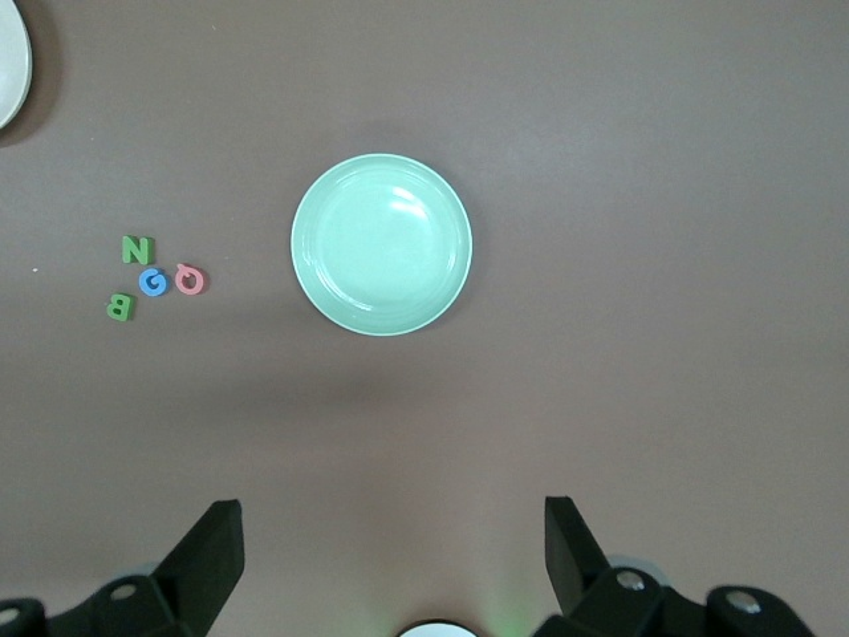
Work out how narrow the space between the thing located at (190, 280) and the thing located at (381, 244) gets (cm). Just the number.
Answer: 11.1
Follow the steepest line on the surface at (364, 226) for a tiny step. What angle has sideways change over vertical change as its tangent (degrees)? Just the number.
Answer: 89
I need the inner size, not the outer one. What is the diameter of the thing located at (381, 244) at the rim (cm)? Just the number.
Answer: 18.7
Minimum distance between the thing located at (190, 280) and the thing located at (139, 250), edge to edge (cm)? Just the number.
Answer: 2.9
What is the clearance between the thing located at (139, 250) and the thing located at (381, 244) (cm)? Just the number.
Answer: 16.8
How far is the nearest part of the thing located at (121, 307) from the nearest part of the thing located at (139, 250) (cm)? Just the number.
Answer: 3.5
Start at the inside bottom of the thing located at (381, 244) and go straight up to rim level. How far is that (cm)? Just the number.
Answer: 2.1
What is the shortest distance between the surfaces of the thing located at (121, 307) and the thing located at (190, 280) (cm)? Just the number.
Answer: 5.5
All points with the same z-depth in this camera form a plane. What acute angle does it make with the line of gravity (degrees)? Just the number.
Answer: 79
